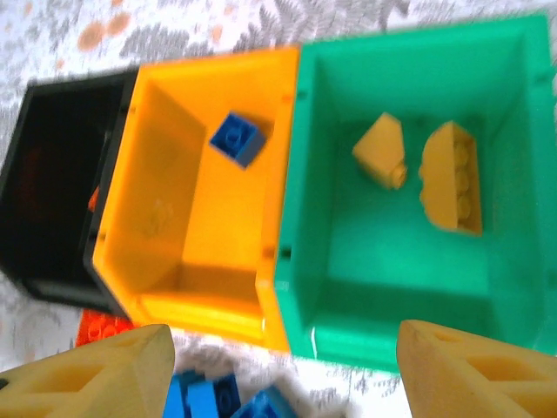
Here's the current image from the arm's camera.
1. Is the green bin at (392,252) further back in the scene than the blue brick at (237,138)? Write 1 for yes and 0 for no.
0
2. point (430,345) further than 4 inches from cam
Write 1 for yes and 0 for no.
0
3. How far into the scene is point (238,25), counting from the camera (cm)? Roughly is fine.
around 32 centimeters
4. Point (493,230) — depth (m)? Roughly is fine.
around 0.19 meters
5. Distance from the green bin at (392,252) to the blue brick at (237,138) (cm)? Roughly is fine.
around 14 centimeters
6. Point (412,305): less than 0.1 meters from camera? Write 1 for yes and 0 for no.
0
